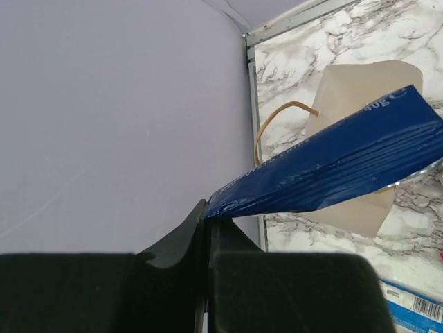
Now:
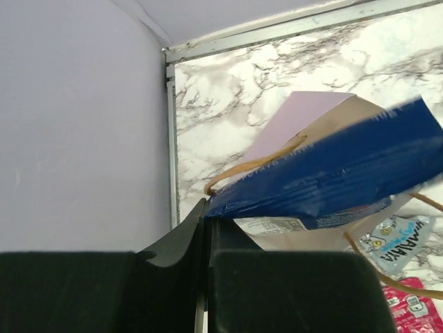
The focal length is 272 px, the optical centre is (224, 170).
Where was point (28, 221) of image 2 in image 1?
[154, 164]
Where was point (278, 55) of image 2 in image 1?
[351, 19]
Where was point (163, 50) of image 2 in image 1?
[244, 36]
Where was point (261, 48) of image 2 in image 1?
[334, 16]
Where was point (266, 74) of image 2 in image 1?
[340, 39]
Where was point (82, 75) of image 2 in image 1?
[184, 59]
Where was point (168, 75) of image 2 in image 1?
[249, 58]
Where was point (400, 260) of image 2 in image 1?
out of view
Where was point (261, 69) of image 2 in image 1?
[334, 36]
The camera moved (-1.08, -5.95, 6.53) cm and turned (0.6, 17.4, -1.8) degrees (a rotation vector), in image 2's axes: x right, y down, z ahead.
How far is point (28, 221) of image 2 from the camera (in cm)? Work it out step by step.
Match in image 1: (154, 164)
Lens distortion: small
Without the rotation = (154, 164) rotated by (-0.6, -17.4, 1.8) degrees = (55, 162)
Disparity in y = 162 − 221 = -59 px
Pixels from centre = 162 − 170 = -8 px
Depth = (focal length × move down − pixels from centre × move ahead) ÷ disparity = (272 × (-5.95) − (-8) × 6.53) ÷ (-59) = (-1618.4 − (-52.24)) ÷ (-59) = -1566.16 ÷ (-59) = 26.5 cm
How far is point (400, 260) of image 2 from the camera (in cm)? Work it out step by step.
Match in image 1: out of view, so can't triangulate
Estimated depth ≈ 34.6 cm
